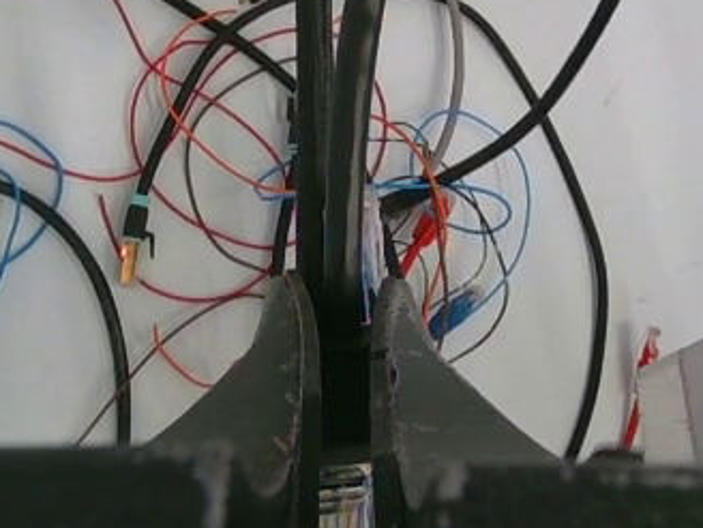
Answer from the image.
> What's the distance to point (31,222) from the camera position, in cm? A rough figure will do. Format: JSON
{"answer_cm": 38}
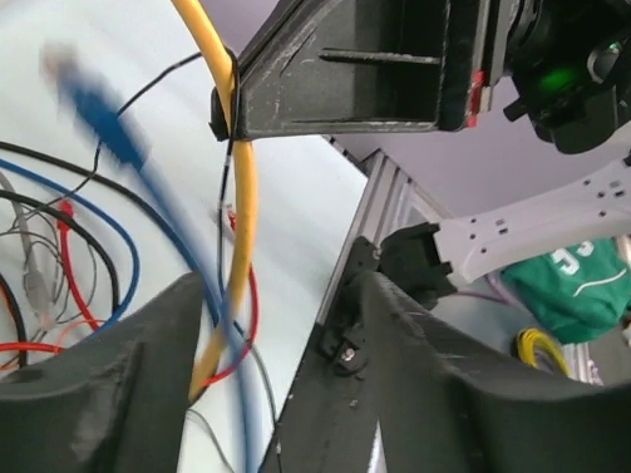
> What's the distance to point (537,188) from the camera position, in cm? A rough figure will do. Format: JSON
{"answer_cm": 81}
